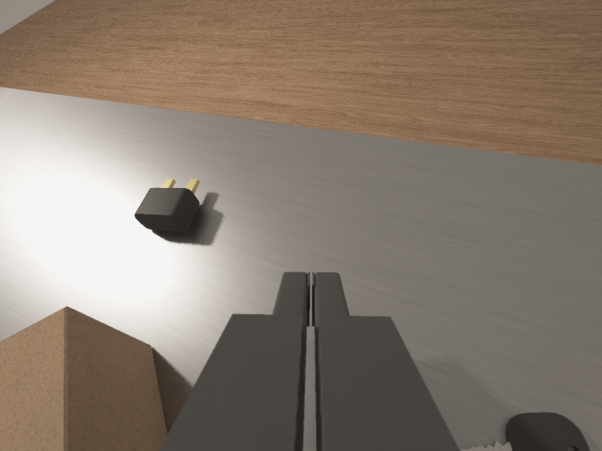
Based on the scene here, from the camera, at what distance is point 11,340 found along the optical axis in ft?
0.436

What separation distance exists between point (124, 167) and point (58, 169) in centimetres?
8.1

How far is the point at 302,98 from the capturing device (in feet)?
4.834

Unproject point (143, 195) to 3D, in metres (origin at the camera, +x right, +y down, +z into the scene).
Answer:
(-0.129, -0.024, 0.266)

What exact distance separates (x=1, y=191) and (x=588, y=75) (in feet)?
5.407

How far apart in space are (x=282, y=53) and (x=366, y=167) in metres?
1.778

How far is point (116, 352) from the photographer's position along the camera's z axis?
0.503 ft

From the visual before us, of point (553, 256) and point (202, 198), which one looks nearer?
point (553, 256)

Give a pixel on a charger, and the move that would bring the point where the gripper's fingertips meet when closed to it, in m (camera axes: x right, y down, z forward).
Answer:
(169,206), offset (-0.095, -0.043, 0.073)

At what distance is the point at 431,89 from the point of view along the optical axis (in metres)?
1.307

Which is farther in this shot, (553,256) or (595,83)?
(595,83)

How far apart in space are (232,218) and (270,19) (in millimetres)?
2232

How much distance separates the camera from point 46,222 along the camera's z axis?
274 mm

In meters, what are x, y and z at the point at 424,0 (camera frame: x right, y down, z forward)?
(0.664, -1.214, 1.748)

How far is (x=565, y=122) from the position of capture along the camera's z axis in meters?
1.064

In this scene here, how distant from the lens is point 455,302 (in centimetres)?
16.4

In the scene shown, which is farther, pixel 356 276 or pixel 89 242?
pixel 89 242

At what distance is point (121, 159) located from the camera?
0.998 ft
